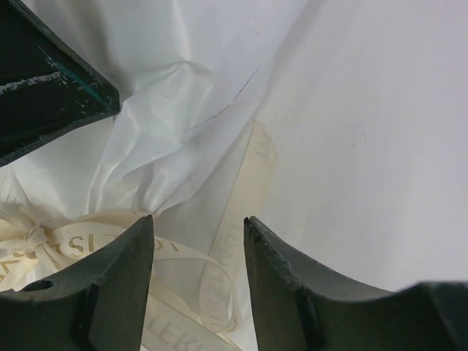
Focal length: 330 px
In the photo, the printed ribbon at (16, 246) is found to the left of the gripper.
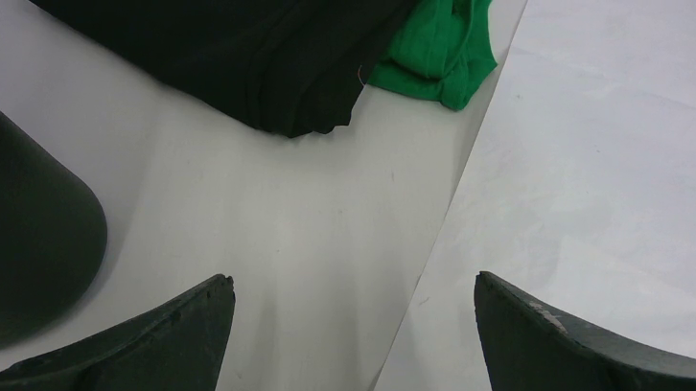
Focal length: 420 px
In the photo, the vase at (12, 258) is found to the left of the gripper.
